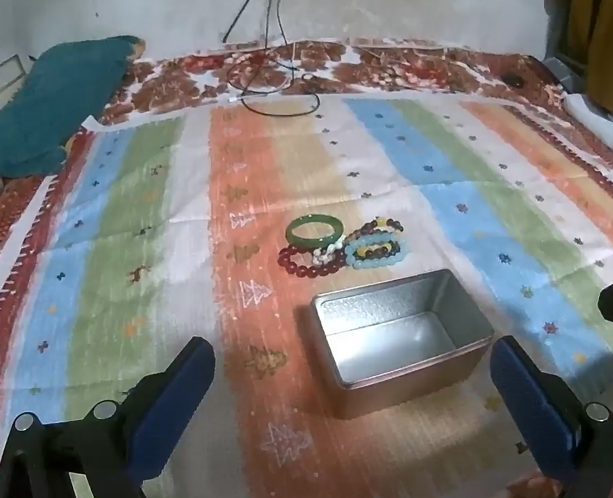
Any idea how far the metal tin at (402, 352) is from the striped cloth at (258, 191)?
31.5 cm
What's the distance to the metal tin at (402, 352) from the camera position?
31.3 cm
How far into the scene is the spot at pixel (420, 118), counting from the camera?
72.3 cm
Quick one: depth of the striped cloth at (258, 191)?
50.4 cm
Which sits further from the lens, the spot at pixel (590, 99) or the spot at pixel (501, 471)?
the spot at pixel (590, 99)
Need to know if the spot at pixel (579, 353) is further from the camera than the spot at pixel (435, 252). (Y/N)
N
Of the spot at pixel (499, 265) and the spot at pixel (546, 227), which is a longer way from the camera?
the spot at pixel (546, 227)
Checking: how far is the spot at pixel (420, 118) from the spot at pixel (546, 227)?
40.4 cm
